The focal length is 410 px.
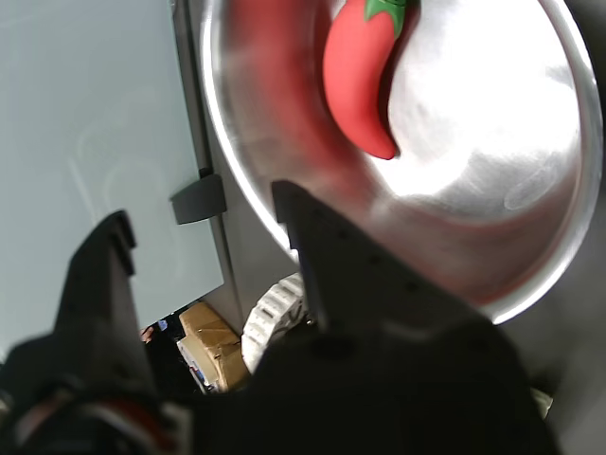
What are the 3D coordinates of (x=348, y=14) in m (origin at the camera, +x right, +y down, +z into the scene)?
(0.033, -0.126, 0.210)

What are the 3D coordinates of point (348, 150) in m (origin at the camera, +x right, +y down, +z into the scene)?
(0.039, -0.056, 0.281)

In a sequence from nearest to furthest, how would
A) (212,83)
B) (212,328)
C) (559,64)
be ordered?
(559,64), (212,83), (212,328)

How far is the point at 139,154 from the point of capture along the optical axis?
0.436 meters

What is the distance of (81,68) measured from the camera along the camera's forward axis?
35.9 cm

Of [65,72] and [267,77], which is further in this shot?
[65,72]

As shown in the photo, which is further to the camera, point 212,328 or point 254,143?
point 212,328

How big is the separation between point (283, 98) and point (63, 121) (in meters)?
0.260

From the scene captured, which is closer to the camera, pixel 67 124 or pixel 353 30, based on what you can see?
pixel 353 30

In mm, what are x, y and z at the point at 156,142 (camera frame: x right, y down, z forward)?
(-158, -102, 445)

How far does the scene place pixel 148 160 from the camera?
44.6 cm

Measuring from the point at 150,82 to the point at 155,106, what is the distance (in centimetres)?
2.9

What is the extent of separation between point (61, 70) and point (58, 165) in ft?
0.342

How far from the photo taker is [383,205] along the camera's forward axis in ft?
0.901

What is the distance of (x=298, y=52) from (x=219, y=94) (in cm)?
6.3

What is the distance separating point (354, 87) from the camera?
0.237m

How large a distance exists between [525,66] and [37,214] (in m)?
0.458

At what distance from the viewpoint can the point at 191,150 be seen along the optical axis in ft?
1.570

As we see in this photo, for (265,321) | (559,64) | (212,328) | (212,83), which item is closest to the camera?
(559,64)

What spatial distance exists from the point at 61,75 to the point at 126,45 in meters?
0.083

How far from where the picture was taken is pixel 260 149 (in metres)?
0.259

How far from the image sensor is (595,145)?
90 millimetres

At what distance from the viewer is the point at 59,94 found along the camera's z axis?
1.152 feet
